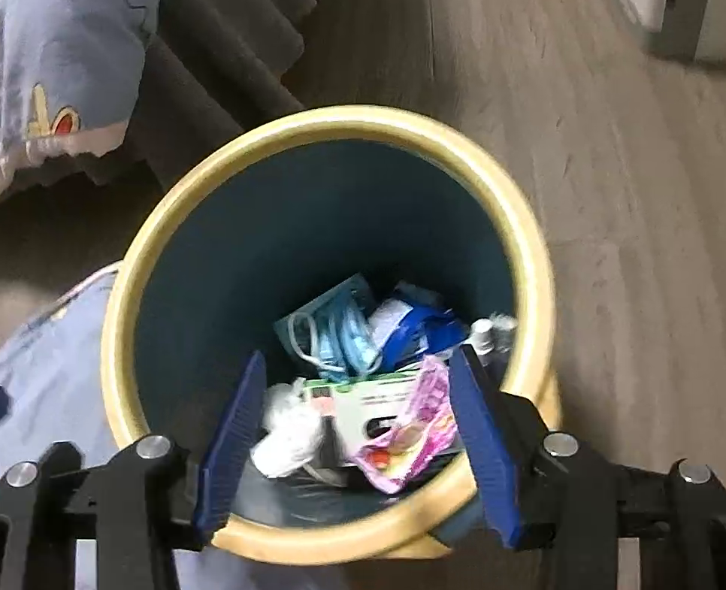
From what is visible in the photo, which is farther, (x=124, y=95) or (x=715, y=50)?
(x=715, y=50)

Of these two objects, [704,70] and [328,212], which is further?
[704,70]

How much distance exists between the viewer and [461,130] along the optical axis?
579 mm

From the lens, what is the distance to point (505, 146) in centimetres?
55.1

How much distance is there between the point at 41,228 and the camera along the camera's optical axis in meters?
0.756

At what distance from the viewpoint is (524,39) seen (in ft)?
2.014

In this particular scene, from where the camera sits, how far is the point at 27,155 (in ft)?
1.068

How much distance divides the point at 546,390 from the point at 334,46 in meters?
0.728

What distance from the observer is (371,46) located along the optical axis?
696 millimetres

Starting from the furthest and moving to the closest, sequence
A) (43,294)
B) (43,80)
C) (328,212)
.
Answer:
(43,294), (328,212), (43,80)

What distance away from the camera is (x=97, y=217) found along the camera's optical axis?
0.709 metres

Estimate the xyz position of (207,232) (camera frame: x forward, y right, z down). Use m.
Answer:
(0.312, -0.110, -0.043)

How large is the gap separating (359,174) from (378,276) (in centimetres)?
14.8

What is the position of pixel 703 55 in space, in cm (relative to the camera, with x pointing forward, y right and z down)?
(49.9, 53.4, -35.2)

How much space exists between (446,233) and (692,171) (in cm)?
40.1

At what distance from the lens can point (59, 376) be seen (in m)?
0.293

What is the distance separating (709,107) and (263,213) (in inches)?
24.52
